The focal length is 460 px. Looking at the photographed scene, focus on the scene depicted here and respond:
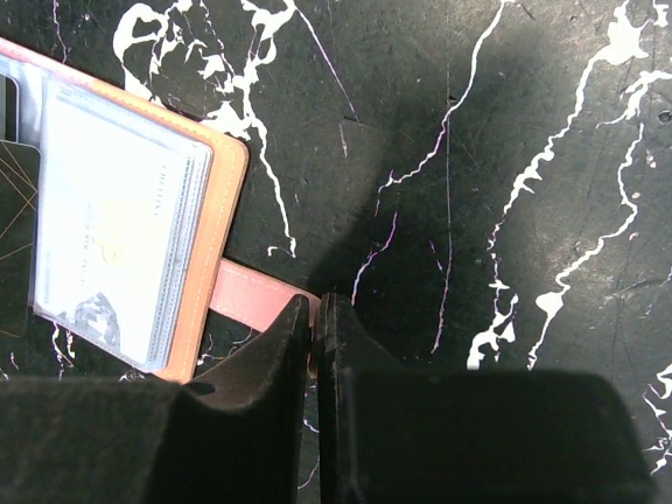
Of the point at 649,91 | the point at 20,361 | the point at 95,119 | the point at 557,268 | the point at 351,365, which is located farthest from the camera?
the point at 20,361

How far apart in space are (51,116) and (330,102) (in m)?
0.10

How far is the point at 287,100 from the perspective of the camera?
5.28 inches

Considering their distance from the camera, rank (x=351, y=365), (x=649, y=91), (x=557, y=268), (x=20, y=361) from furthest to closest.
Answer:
(x=20, y=361)
(x=557, y=268)
(x=649, y=91)
(x=351, y=365)

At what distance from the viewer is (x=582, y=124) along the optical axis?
0.11m

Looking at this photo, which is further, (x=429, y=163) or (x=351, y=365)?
(x=429, y=163)

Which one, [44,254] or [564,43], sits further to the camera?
[44,254]

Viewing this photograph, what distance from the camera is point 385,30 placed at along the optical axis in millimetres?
120

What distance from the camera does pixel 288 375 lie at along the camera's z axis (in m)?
0.09

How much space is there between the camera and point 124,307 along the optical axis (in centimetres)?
16.9

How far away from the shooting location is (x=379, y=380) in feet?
0.11

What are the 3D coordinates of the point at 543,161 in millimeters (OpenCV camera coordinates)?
(54, -24, 119)

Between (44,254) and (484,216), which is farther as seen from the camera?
(44,254)

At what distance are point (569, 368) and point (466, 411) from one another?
0.12 m

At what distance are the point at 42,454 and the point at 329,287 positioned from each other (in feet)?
0.40

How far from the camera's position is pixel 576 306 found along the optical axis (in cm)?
12.9

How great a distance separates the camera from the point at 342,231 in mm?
143

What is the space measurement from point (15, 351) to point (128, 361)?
80mm

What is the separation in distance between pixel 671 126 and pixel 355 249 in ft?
0.29

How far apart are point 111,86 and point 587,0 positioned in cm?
13.9

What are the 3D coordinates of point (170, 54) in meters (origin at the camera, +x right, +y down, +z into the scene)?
(-0.051, -0.061, 0.140)

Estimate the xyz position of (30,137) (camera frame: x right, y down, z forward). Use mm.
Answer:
(-106, -40, 159)

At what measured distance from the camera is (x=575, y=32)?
0.351 ft
